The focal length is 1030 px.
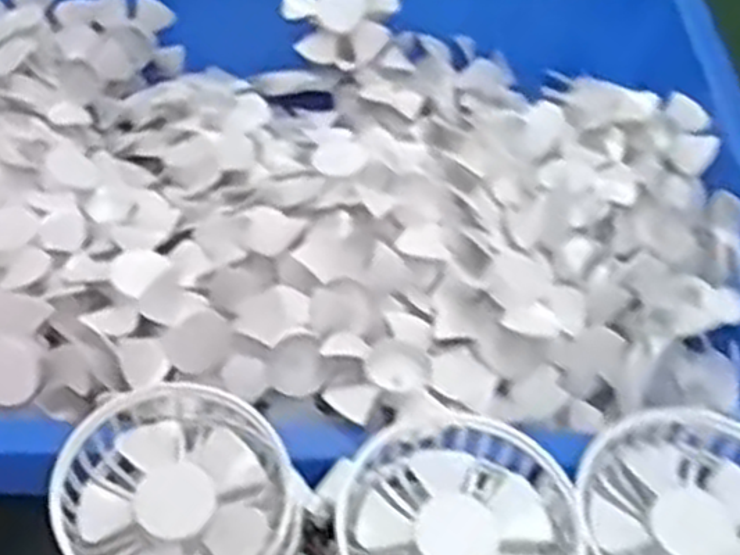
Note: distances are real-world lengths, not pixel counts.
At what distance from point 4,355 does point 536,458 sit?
237 millimetres

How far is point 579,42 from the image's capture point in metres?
0.72

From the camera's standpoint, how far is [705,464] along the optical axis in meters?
0.44

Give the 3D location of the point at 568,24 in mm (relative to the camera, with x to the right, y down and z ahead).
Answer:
(131, -169, 711)

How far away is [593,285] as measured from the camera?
0.55m

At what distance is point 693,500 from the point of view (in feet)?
1.38

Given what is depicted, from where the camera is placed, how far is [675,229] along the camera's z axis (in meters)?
0.60

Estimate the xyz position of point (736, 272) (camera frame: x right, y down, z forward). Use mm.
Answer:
(195, -2, 579)

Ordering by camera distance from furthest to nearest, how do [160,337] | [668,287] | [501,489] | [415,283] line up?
[668,287] > [415,283] > [160,337] > [501,489]

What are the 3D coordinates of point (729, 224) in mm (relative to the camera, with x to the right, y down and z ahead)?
(195, -29, 589)

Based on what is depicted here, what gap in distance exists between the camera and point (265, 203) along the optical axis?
0.56 m

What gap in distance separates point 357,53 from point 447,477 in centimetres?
35.3

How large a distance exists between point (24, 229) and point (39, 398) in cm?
8.8

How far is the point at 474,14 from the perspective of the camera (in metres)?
0.71

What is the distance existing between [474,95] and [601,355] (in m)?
0.21

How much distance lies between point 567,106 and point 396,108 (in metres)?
0.11

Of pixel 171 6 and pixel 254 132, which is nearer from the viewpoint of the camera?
pixel 254 132

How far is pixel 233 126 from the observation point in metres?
0.62

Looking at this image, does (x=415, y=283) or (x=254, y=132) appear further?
(x=254, y=132)

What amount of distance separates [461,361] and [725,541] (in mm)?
139

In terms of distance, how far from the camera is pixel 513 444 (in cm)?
41.7

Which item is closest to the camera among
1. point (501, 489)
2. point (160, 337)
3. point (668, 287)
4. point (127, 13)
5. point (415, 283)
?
point (501, 489)
